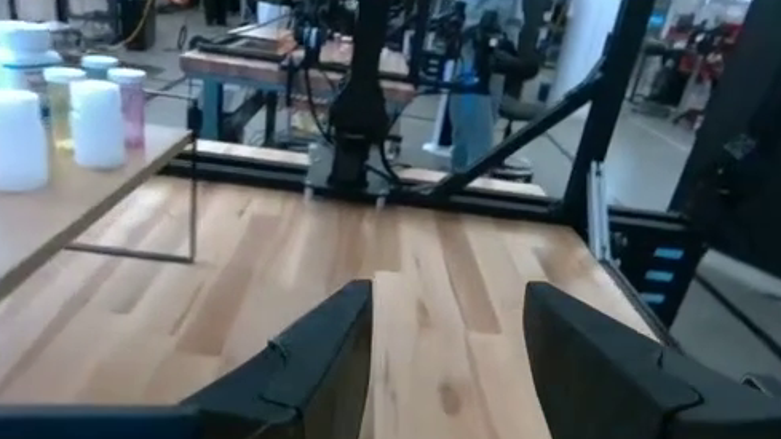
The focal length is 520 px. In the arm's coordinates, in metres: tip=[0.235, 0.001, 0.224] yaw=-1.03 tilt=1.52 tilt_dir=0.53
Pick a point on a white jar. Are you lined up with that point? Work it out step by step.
White jar: pixel (15, 138)
Going straight down, the gripper lands: below the picture
Gap right in the picture ~ -0.253 m
Gap up in the picture ~ 0.223 m
Picture right, in the arm's axes = (cos(yaw), sin(yaw)) = (cos(-1.03), sin(-1.03)) = (0.515, -0.857)
Picture up, in the arm's axes = (-sin(yaw), cos(yaw)) = (0.857, 0.515)
Move = gap right * picture right + gap up * picture up = -0.253 * (0.515, -0.857) + 0.223 * (0.857, 0.515) = (0.061, 0.332) m
New position = tip + move = (0.235, 0.001) + (0.061, 0.332) = (0.296, 0.333) m
Length of the move = sqrt(0.061**2 + 0.332**2) = 0.338 m
Lined up (within 0.02 m)? 0.338 >= 0.02, so no
